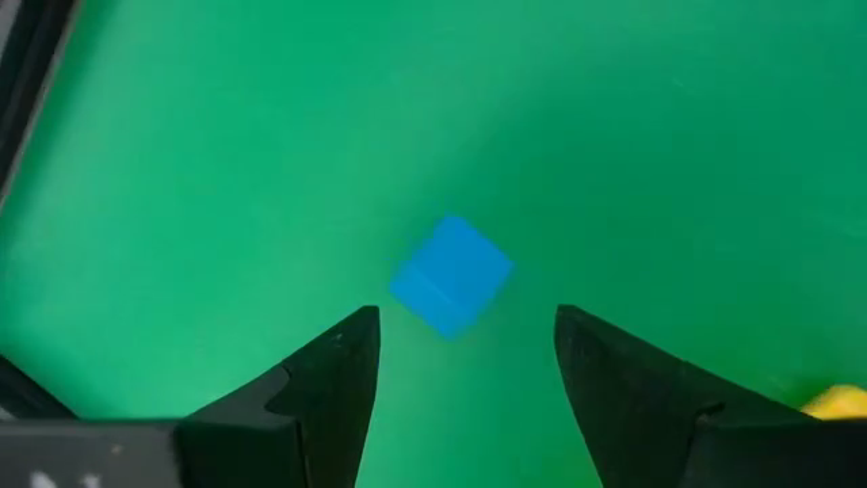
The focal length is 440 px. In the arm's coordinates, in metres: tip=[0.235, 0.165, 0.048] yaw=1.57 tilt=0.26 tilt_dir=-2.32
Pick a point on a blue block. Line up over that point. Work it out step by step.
Blue block: pixel (447, 283)
Where the gripper would land: (490, 283)
Gap right in the image ~ -0.015 m
Gap up in the image ~ -0.001 m
Image right, in the arm's axes = (cos(yaw), sin(yaw)) = (cos(1.57), sin(1.57)) = (0.001, 1.000)
Image up, in the arm's axes = (-sin(yaw), cos(yaw)) = (-1.000, 0.001)
Move = gap right * image right + gap up * image up = -0.015 * (0.001, 1.000) + (-0.001) * (-1.000, 0.001) = (0.001, -0.015) m
Target = tip + move = (0.235, 0.165) + (0.001, -0.015) = (0.236, 0.150) m
Length of the move = sqrt(0.001**2 + (-0.015)**2) = 0.015 m
Lined up before the move (within 0.02 m)? 0.015 < 0.02, so yes
